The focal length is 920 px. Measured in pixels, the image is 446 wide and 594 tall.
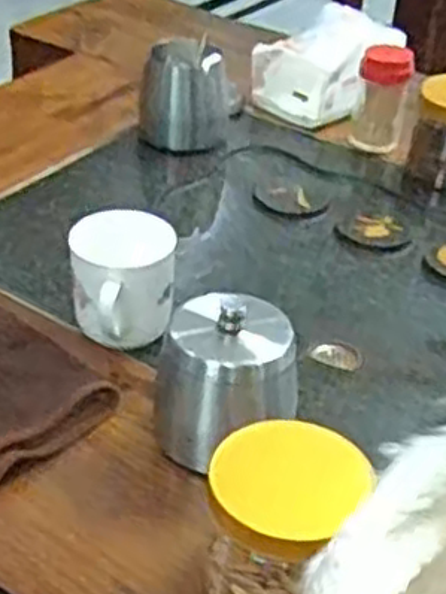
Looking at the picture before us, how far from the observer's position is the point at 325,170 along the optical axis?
3.125 ft

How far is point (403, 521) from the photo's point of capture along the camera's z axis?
0.655 feet

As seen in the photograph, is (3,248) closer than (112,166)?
Yes

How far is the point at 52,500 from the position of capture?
1.782ft

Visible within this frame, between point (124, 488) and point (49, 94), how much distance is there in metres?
0.561

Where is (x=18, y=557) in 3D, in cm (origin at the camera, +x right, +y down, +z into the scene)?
(-11.6, 14.7, 50.5)

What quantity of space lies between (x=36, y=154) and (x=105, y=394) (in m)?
0.373

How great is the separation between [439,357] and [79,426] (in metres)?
0.276

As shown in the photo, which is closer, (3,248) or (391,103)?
(3,248)

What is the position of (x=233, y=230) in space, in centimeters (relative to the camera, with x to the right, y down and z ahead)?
(0.8, -5.6, 80.8)

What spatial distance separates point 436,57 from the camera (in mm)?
1743

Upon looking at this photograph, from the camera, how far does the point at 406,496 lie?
201 mm

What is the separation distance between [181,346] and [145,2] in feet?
2.735

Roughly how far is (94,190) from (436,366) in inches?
14.04

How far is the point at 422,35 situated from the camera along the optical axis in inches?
67.93

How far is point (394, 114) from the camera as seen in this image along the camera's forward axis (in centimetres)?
92.0

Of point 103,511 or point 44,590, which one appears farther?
point 103,511

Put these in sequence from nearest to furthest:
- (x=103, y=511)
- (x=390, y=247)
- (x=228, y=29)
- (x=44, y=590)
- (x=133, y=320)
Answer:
1. (x=44, y=590)
2. (x=103, y=511)
3. (x=133, y=320)
4. (x=390, y=247)
5. (x=228, y=29)

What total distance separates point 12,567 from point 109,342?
0.604ft

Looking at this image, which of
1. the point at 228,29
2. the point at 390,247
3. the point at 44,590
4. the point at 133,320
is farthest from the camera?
the point at 228,29

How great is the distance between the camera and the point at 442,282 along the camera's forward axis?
0.761 m

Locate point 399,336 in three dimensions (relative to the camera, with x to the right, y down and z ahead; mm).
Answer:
(133, 31, 710)

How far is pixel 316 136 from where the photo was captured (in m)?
0.954
